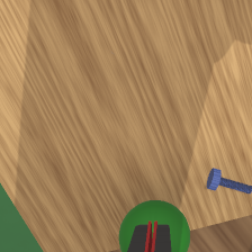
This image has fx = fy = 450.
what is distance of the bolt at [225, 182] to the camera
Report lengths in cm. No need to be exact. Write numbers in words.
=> Twenty-four centimetres
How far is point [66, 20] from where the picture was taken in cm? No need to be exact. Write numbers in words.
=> Twenty-two centimetres
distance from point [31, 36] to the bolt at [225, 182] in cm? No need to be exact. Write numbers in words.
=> Thirteen centimetres
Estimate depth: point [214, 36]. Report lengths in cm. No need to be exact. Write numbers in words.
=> Twenty-one centimetres
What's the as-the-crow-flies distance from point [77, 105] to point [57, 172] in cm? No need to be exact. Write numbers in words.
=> Five centimetres
